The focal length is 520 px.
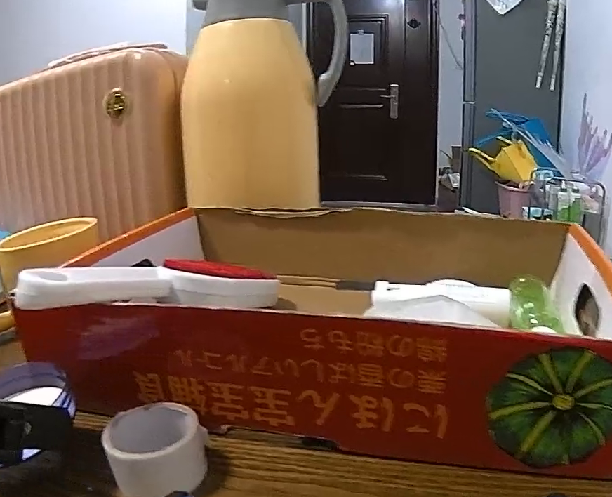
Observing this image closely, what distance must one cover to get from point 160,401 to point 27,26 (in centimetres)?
350.5

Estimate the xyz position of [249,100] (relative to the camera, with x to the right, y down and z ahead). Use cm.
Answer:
(-5.5, -14.3, 48.3)

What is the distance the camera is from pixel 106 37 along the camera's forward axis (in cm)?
272.9

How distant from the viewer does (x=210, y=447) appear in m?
0.233

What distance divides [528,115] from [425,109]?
1749 mm

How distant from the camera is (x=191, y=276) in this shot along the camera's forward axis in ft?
0.966

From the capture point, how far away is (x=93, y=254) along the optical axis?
337 mm

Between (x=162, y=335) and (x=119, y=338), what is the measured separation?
1.05 inches

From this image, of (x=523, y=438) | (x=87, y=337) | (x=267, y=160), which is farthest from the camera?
(x=267, y=160)

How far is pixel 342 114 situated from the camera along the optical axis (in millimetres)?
4638

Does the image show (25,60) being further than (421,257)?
Yes

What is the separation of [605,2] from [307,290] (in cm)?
208.6

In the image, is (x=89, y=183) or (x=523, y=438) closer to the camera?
(x=523, y=438)

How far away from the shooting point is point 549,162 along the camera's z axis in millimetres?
2299

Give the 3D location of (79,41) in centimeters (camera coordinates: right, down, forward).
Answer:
(-135.9, -131.1, 277.1)

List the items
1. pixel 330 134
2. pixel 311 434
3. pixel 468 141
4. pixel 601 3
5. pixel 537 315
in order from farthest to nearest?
pixel 330 134 → pixel 468 141 → pixel 601 3 → pixel 537 315 → pixel 311 434

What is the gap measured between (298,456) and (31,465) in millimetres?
141

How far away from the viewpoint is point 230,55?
481 mm

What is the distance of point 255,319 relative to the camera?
0.212m

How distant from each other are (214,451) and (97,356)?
0.259 ft

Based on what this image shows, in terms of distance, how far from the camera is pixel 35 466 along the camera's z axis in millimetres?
224

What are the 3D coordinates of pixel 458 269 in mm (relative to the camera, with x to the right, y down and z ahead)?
(122, 14, 409)

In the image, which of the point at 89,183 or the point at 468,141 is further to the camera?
the point at 468,141
